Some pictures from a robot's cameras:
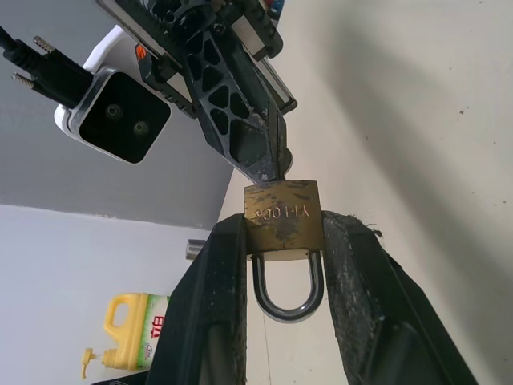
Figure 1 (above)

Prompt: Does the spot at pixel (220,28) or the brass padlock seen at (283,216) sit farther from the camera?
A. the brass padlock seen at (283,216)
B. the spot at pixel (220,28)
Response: B. the spot at pixel (220,28)

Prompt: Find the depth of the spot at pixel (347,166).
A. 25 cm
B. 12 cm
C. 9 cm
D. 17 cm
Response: A. 25 cm

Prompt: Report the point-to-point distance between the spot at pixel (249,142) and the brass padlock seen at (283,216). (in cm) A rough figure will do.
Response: 3 cm

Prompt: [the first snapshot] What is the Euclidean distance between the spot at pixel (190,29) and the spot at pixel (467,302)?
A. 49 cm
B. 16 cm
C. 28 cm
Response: B. 16 cm

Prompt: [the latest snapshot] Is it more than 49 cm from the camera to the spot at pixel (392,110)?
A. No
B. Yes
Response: A. No

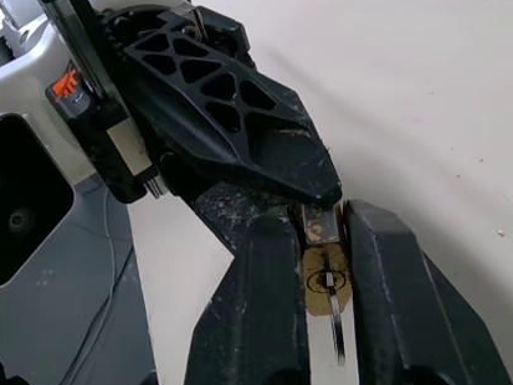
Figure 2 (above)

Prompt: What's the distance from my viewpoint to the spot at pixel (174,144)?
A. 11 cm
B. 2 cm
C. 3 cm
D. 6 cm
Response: A. 11 cm

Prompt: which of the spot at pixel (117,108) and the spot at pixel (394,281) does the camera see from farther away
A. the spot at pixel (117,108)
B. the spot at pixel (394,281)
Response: A. the spot at pixel (117,108)

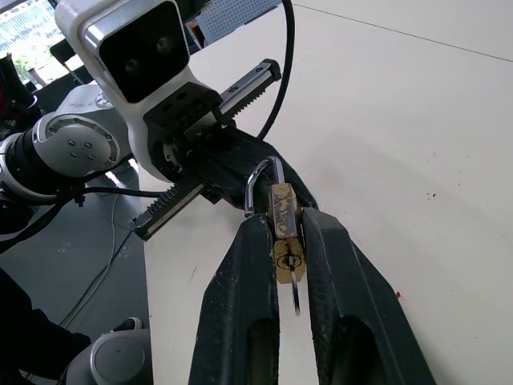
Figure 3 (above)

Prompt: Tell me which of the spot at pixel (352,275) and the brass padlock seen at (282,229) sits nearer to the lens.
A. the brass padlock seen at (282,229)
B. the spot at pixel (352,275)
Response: B. the spot at pixel (352,275)

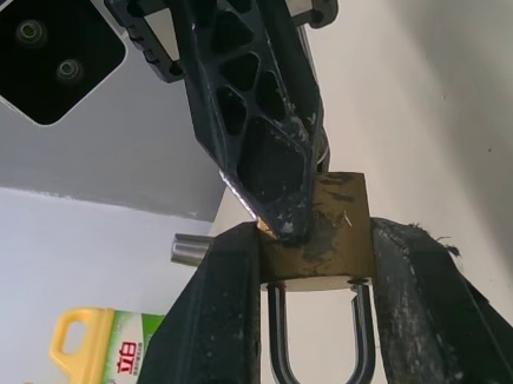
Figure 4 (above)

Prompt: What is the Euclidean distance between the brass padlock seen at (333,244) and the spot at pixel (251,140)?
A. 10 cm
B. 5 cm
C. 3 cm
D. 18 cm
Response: C. 3 cm

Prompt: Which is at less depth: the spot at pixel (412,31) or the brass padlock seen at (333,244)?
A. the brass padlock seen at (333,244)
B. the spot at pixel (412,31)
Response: A. the brass padlock seen at (333,244)

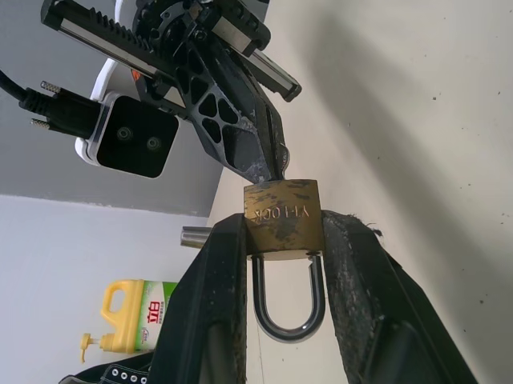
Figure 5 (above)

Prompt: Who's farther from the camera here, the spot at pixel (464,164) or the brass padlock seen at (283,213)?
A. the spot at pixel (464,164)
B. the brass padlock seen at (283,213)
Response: A. the spot at pixel (464,164)

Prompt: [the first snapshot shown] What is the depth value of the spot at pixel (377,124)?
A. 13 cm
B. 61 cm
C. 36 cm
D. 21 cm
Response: D. 21 cm

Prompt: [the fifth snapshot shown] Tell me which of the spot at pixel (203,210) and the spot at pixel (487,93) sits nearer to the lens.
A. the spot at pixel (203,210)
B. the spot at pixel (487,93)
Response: B. the spot at pixel (487,93)

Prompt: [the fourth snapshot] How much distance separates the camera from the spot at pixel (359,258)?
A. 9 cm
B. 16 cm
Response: A. 9 cm

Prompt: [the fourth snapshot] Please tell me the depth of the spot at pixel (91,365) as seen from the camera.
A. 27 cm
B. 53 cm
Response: B. 53 cm

